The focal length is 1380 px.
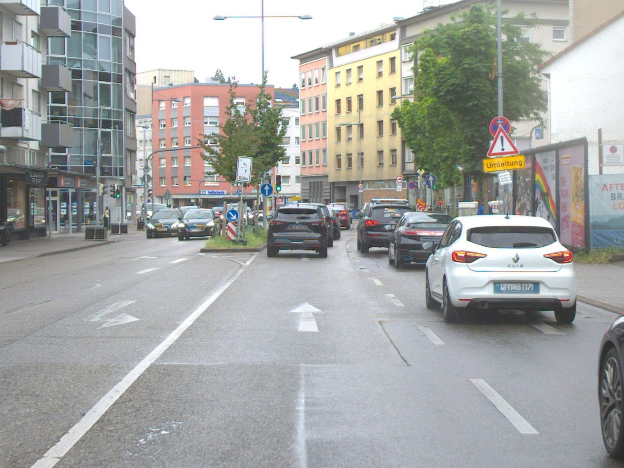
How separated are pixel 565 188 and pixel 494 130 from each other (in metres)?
2.52

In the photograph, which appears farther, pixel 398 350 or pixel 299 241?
pixel 299 241

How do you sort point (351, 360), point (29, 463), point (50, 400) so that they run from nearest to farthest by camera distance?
point (29, 463) → point (50, 400) → point (351, 360)

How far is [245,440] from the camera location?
9039 mm

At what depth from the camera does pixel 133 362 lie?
13.4 metres

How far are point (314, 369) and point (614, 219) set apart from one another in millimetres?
21343

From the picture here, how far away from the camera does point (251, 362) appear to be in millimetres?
13673

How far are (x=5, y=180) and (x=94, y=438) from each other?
49.4 metres

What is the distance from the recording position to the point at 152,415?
396 inches

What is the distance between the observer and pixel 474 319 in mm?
17775

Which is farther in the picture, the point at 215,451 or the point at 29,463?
the point at 215,451

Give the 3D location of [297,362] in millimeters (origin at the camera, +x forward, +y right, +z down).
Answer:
(13378, -140, 1246)

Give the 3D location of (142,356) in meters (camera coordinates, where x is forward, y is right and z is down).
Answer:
(13.82, -1.70, 1.23)

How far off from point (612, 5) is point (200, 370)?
5438 cm

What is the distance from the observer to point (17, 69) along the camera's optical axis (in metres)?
58.0

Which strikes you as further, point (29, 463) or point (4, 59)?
point (4, 59)

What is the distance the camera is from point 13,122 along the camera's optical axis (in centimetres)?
5807

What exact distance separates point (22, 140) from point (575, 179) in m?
30.8

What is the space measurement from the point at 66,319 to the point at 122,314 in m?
1.02

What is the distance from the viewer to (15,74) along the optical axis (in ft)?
193

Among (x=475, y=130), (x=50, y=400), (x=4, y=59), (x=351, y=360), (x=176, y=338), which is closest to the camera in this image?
(x=50, y=400)

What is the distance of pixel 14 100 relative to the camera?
53.4 meters

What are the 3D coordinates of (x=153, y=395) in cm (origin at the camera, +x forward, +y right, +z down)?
(1103, -127, 129)
